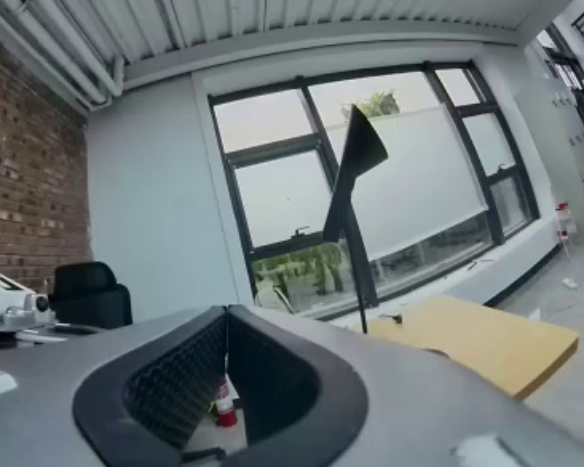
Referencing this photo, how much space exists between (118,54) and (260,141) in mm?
1494

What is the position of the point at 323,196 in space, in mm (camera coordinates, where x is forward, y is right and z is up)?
(2091, 271, 308)

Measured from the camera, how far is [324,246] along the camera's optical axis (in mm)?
2085

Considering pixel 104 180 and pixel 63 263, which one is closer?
pixel 63 263

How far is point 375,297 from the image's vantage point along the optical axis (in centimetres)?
205.7

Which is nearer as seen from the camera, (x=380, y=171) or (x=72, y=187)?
(x=72, y=187)

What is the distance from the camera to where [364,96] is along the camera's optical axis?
2288mm

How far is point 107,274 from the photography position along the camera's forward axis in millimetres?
1074

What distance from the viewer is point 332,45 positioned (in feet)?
6.256

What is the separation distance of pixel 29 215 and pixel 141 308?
0.994 m

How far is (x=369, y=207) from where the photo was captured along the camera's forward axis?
2177 mm

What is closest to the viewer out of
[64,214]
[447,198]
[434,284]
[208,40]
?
[64,214]

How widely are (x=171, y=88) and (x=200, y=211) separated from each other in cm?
113.4

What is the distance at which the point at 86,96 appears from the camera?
120.0cm

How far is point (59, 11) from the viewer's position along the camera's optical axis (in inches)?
21.09

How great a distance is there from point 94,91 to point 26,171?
834mm

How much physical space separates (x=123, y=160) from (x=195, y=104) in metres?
0.761

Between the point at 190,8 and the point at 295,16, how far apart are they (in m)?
0.943

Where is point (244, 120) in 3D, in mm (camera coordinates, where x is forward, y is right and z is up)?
(2037, -403, 1044)

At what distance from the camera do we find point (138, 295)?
152.1 cm

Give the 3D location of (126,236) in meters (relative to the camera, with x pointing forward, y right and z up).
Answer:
(1.520, -1.204, -0.063)

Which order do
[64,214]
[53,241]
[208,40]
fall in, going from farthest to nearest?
[208,40]
[64,214]
[53,241]

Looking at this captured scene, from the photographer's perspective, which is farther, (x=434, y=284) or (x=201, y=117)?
(x=434, y=284)
